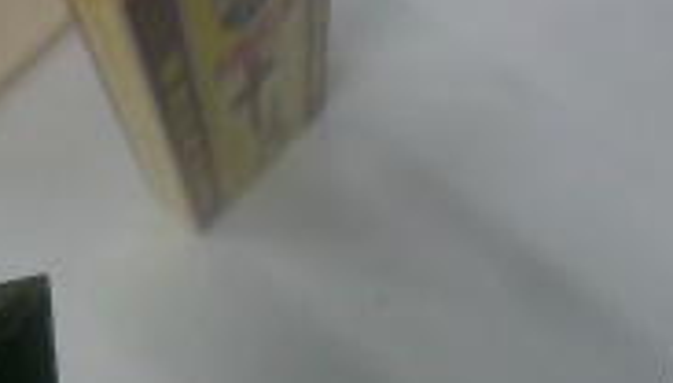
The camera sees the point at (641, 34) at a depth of 27.4cm.
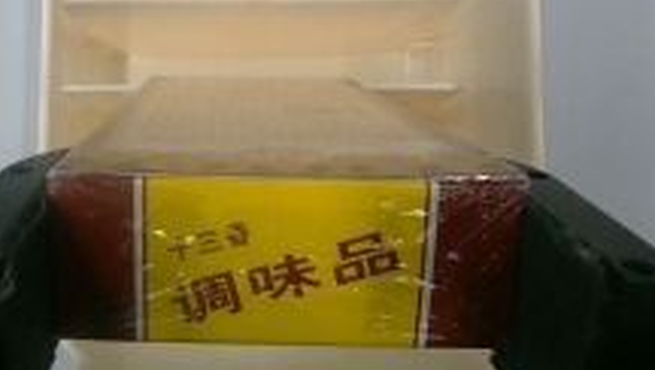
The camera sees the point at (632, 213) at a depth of 27.4cm.
